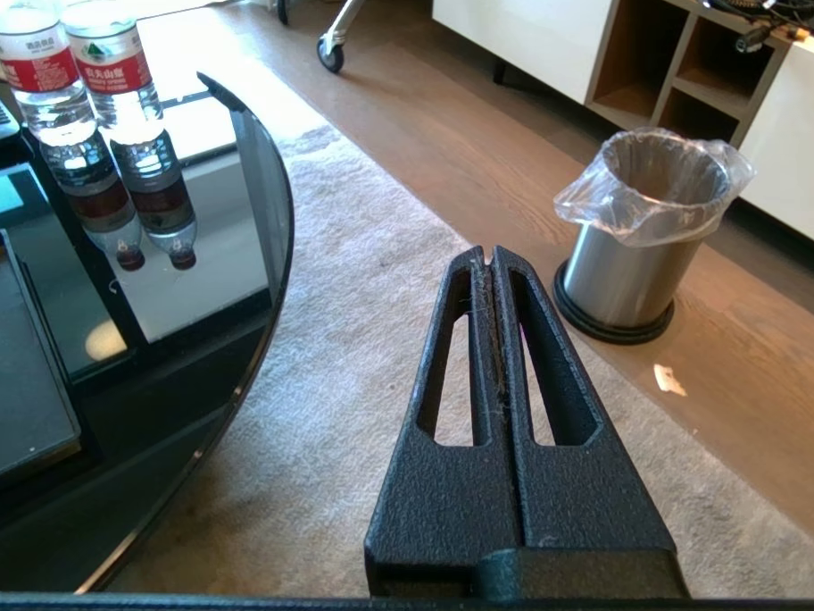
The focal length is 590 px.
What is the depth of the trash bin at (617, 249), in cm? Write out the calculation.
Real size: about 36.0 cm
Edges: (574, 325), (682, 137)
Size in the image = sqrt((682 - 574)^2 + (325 - 137)^2) = 217 px
Distance = focal length * real size / size in the image = 590 * 36.0 / 217 = 97.9 cm
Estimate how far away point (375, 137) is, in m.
1.452
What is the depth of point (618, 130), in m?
1.542
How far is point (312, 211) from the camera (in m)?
1.237
